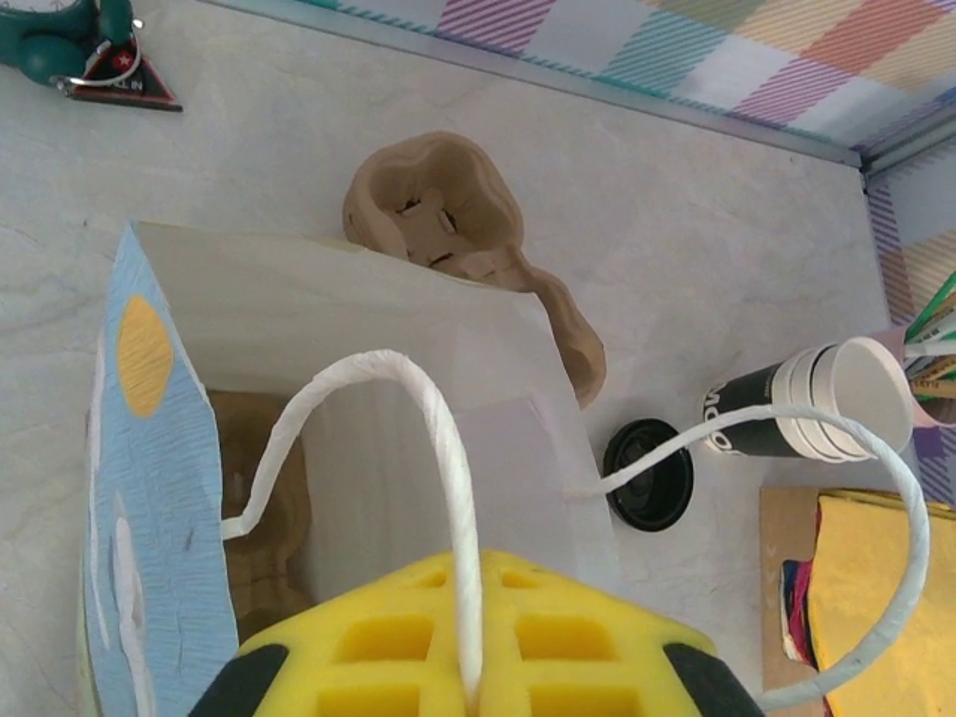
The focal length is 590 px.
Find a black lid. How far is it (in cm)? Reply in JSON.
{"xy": [652, 501], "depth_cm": 48.5}
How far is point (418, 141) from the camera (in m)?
0.39
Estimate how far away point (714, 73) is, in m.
0.60
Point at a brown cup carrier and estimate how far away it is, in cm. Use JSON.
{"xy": [429, 202], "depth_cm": 42.7}
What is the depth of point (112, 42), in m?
0.38
